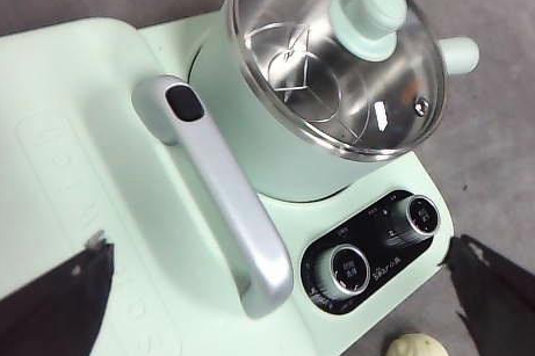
1. Would the gripper need to open less wide for the lid than for the knob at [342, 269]? Format: JSON
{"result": "no"}
2. At the same distance, could all of the lid be captured in a frame sized to just contain the knob? Format: JSON
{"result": "no"}
3. Reading the image from its top edge downward, does the lid come after the knob? Format: JSON
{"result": "no"}
